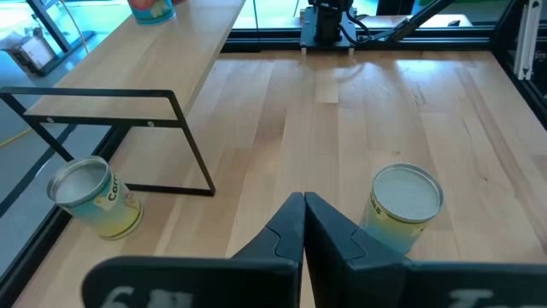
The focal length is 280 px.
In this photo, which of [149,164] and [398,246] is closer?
[398,246]

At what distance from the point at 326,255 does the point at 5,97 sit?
39.6 cm

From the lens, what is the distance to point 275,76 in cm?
58.8

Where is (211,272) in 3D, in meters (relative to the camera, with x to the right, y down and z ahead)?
(-0.008, 0.015, 0.035)

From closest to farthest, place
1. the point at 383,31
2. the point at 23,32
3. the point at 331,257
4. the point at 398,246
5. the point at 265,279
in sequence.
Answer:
1. the point at 265,279
2. the point at 331,257
3. the point at 398,246
4. the point at 383,31
5. the point at 23,32

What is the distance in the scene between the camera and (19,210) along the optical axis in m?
1.405

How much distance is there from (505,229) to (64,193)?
530 millimetres

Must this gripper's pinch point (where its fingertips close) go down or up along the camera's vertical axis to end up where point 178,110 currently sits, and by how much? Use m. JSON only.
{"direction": "up", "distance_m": 0.067}

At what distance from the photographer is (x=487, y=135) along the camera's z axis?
0.442m

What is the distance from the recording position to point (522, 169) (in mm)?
396

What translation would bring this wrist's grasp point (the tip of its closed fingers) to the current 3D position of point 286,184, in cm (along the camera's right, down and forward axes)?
(0.6, 2.2, 30.0)

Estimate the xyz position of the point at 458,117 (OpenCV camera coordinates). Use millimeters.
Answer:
(314, -67, 472)

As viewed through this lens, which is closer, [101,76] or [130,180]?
[101,76]

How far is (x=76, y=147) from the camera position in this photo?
1.428 feet

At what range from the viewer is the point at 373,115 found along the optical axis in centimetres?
49.0

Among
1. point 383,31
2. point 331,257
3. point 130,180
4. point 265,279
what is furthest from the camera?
point 383,31

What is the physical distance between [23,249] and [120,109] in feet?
0.734

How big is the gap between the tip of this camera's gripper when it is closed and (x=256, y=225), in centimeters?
27.3

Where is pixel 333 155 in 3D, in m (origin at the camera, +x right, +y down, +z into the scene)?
(0.092, -0.002, 0.438)

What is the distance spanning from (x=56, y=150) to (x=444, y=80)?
26.27 inches

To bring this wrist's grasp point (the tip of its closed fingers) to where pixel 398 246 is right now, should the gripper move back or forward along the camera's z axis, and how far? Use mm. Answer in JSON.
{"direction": "forward", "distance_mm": 197}

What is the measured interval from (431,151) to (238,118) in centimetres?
32.7

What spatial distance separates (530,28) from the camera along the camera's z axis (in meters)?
0.515

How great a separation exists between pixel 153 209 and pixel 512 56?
2.459 feet

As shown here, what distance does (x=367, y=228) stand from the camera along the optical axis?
31.7cm

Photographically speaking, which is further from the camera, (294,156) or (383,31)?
(383,31)

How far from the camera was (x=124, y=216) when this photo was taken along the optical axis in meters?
0.356
